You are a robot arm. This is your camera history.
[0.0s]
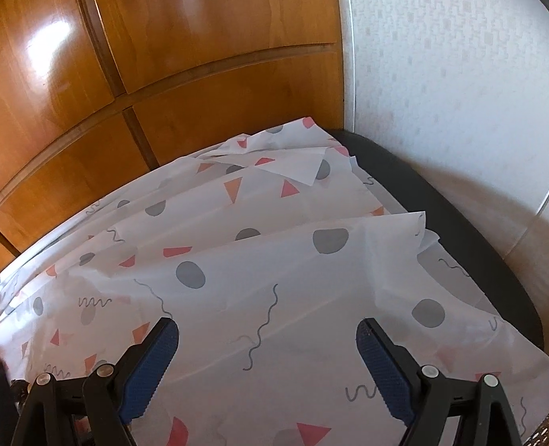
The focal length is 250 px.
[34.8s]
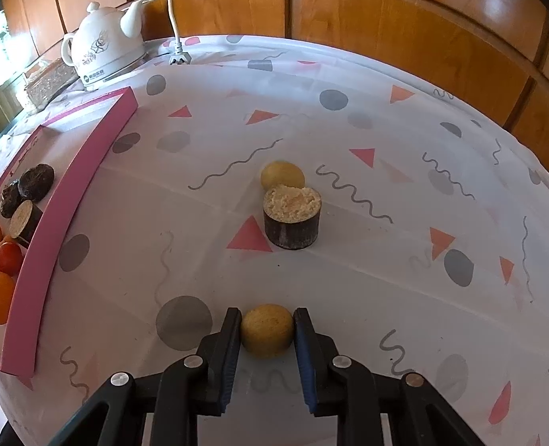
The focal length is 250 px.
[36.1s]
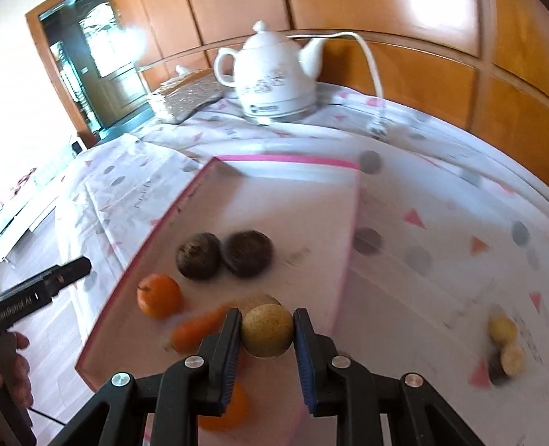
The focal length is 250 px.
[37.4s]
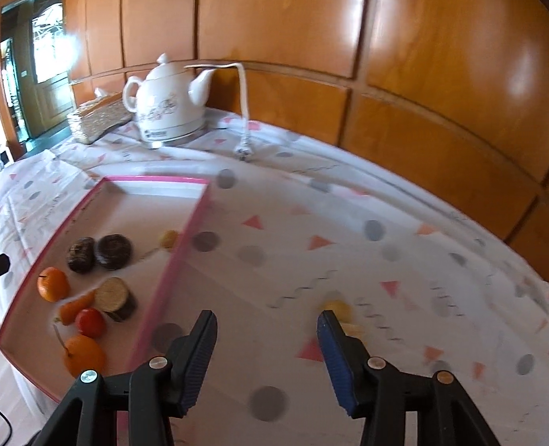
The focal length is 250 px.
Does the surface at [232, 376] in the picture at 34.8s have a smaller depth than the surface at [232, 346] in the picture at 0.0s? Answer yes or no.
Yes.
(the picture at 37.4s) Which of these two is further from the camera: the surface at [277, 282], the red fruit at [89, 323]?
surface at [277, 282]
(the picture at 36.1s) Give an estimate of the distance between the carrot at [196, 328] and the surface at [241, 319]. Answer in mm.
79
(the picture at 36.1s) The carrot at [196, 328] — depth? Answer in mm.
164
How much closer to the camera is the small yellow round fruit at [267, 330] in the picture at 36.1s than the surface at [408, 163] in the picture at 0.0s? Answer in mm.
275
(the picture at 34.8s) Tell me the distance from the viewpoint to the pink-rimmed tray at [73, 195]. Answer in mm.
145
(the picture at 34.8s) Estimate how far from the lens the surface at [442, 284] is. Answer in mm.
132
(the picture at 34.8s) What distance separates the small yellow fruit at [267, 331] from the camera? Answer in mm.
97
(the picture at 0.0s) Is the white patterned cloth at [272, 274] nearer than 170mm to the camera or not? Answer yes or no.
No.
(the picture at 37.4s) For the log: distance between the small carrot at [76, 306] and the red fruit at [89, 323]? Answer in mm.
34
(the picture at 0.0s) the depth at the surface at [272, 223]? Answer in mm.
289
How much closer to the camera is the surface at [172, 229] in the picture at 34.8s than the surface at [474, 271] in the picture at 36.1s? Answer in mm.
29
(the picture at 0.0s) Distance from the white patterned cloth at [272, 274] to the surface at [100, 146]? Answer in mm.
338
